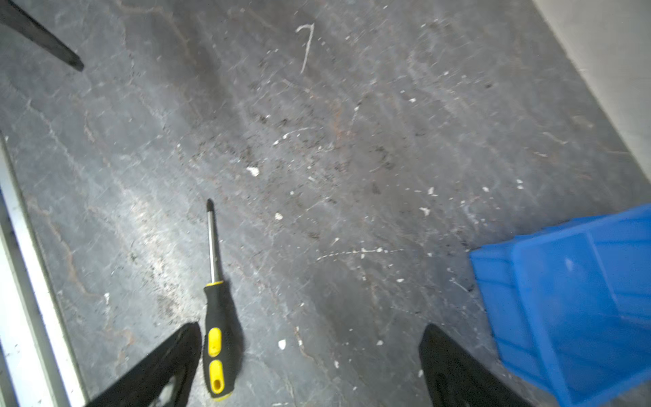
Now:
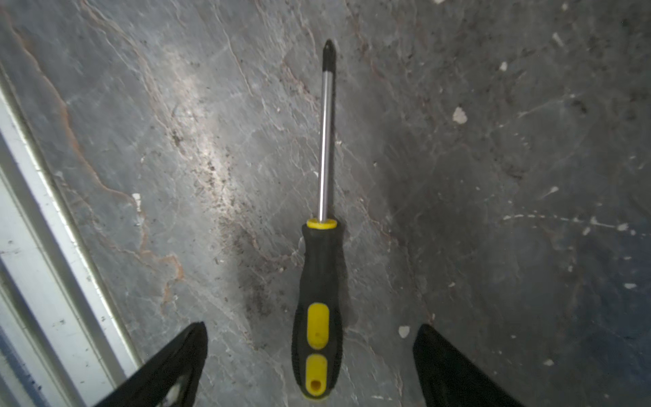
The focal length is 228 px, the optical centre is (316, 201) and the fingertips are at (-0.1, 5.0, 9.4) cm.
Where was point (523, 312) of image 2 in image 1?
[349, 311]
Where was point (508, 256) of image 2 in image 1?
[328, 279]
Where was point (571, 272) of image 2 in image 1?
[365, 280]
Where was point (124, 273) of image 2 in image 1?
[92, 349]
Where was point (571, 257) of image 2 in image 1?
[361, 272]
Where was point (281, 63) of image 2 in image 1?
[188, 211]
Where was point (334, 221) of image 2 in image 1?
[222, 280]
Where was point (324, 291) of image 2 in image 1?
[217, 320]
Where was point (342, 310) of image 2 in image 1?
[237, 337]
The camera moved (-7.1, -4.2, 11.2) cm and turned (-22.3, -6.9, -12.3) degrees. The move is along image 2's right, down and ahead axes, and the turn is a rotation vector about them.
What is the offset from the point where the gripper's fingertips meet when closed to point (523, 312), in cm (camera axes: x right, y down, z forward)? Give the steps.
In image 1: (349, 311)
Lens distortion: small
With the camera's turn undone = (349, 311) rotated by (22.3, 6.9, 12.3) degrees = (359, 223)
Disparity in x = 359 - 523 = -164 px
Pixels from centre = 359 - 316 = 43 px
Depth = (focal length * move right - pixels from centre * move ahead) / disparity = (228 * (-7.1) - 43 * 11.2) / (-164) = (-1618.8 - 481.6) / (-164) = -2100.4 / (-164) = 12.8 cm
Right of the camera: about 11.7 cm
Down from the camera: about 5.8 cm
Offset = (right, down, depth) - fingertips = (11.7, 5.8, 12.8) - (-0.1, 5.0, 9.4) = (11.8, 0.8, 3.4) cm
Would closing now pinch that exact spot? no
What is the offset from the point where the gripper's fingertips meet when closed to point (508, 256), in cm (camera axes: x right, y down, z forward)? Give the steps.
In image 1: (328, 279)
Lens distortion: small
With the camera's turn undone = (328, 279) rotated by (22.3, 6.9, 12.3) degrees = (348, 192)
Disparity in x = 348 - 508 = -160 px
Pixels from centre = 348 - 316 = 32 px
Depth = (focal length * move right - pixels from centre * move ahead) / disparity = (228 * (-7.1) - 32 * 11.2) / (-160) = (-1618.8 - 358.4) / (-160) = -1977.2 / (-160) = 12.4 cm
Right of the camera: about 10.5 cm
Down from the camera: about 2.8 cm
Offset = (right, down, depth) - fingertips = (10.5, 2.8, 12.4) - (-0.1, 5.0, 9.4) = (10.6, -2.2, 3.0) cm
Would closing now pinch that exact spot? no
